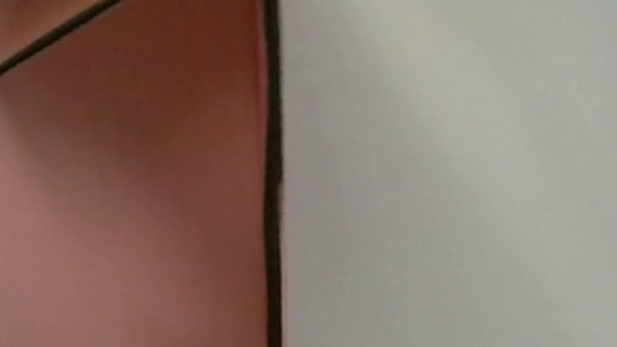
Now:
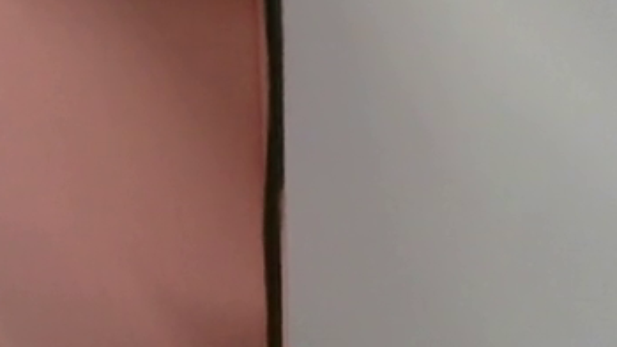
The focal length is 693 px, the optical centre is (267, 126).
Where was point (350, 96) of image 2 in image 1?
[336, 137]
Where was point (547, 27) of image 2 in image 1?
[521, 84]
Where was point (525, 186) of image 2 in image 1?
[497, 239]
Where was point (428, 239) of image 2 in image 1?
[404, 287]
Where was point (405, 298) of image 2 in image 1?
[380, 346]
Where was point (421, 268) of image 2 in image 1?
[396, 316]
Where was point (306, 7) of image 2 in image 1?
[297, 45]
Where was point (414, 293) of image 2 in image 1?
[389, 341]
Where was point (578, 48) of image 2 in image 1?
[549, 107]
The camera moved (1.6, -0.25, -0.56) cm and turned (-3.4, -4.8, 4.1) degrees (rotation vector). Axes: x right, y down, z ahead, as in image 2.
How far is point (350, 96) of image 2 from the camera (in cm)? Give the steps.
Match in image 1: (336, 137)
Lens distortion: small
Without the rotation = (336, 137) rotated by (3.4, 4.8, -4.1) degrees = (394, 89)
Shift in x = 394 - 350 = 44 px
Pixels from centre = 394 - 267 = 127 px
Depth = (focal length * move right - pixels from centre * move ahead) / shift = (693 * 1.6 - 127 * (-0.56)) / 44 = (1108.8 - (-71.12)) / 44 = 1179.92 / 44 = 26.8 cm
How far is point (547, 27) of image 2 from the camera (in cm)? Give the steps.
Match in image 1: (521, 84)
Lens distortion: small
Without the rotation = (521, 84) rotated by (3.4, 4.8, -4.1) degrees = (586, 19)
Shift in x = 586 - 547 = 39 px
Pixels from centre = 586 - 267 = 319 px
Depth = (focal length * move right - pixels from centre * move ahead) / shift = (693 * 1.6 - 319 * (-0.56)) / 39 = (1108.8 - (-178.64)) / 39 = 1287.44 / 39 = 33.0 cm
